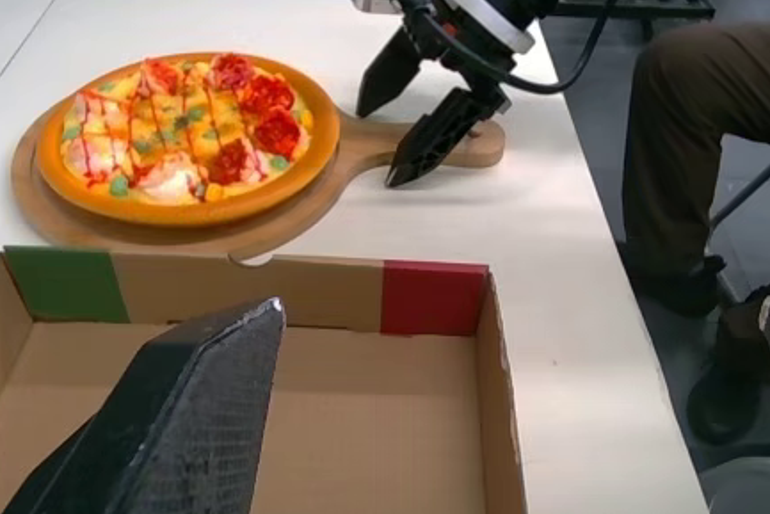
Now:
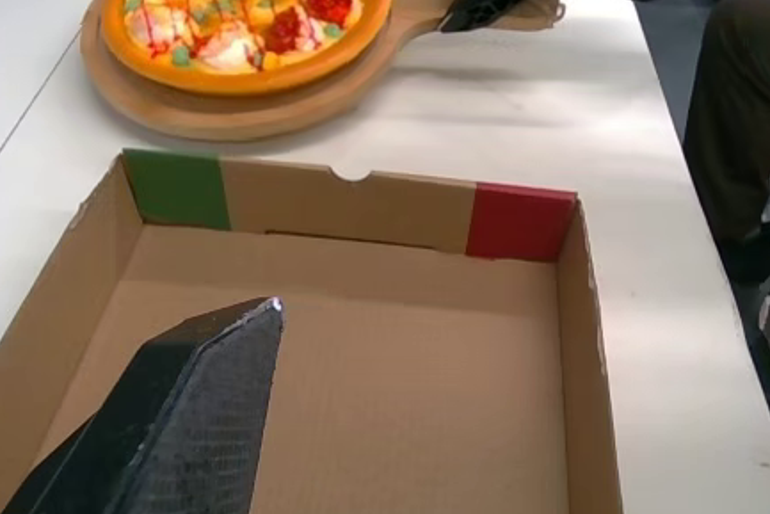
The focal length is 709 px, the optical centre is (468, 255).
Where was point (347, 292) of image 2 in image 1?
[287, 401]
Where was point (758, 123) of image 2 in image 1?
[692, 162]
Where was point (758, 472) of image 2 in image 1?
out of view
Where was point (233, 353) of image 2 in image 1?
on the gripper
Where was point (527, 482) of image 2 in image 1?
out of view
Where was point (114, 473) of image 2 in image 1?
on the gripper
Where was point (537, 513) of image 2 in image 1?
out of view
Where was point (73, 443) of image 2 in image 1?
on the gripper
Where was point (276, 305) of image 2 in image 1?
on the gripper
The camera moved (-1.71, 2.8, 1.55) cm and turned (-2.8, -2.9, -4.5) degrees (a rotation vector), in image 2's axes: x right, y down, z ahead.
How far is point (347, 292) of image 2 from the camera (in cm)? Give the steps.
Same point in image 1: (287, 401)
Lens distortion: small
Without the rotation = (287, 401) rotated by (2.8, 2.9, 4.5) degrees = (317, 351)
Parallax in y = 351 - 292 = 59 px
Pixels from centre = 351 - 255 = 96 px
Depth = (focal length · move down - pixels from centre · move ahead) / parallax = (709 · 2.8 - 96 · 1.55) / 59 = (1985.2 - 148.8) / 59 = 1836.4 / 59 = 31.1 cm
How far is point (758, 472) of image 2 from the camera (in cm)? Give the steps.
Same point in image 1: out of view, so can't triangulate
Depth by eye ≈ 27.7 cm
